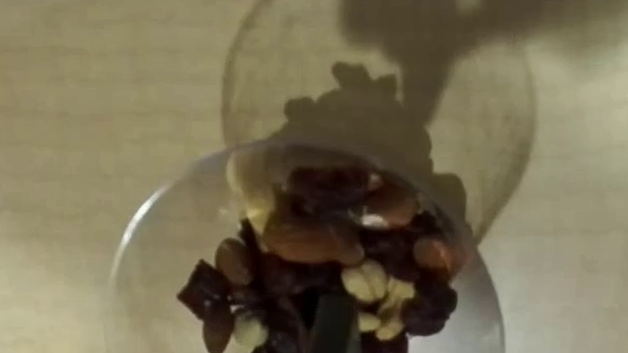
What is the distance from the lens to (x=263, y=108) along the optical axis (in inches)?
9.23

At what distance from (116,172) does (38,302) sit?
53 mm

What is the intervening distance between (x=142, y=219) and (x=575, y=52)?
14.0 cm

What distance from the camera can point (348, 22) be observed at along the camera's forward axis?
0.736ft

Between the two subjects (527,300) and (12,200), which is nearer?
(527,300)

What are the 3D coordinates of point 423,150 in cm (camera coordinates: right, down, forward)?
(3.2, -0.8, 22.5)

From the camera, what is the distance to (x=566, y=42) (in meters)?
0.210

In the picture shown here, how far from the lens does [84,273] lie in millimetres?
257

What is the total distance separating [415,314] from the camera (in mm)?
206

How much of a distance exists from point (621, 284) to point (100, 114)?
0.165m

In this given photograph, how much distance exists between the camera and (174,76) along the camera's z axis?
24.0 centimetres

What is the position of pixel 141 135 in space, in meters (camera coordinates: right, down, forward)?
(-0.051, -0.012, 0.245)

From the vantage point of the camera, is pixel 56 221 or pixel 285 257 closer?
pixel 285 257

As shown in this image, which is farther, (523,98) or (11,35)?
(11,35)

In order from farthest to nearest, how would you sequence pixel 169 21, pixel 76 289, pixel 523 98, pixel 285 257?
pixel 76 289 > pixel 169 21 > pixel 523 98 > pixel 285 257

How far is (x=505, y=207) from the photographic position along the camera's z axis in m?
0.221

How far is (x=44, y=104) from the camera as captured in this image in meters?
0.251

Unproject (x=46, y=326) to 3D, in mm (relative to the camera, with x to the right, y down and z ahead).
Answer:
(-86, 50, 263)

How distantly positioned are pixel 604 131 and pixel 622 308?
5.3 centimetres

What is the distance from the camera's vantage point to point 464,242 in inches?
8.75

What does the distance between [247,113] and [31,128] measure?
0.225 feet

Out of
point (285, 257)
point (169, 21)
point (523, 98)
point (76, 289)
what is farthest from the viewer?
point (76, 289)

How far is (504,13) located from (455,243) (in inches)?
2.60
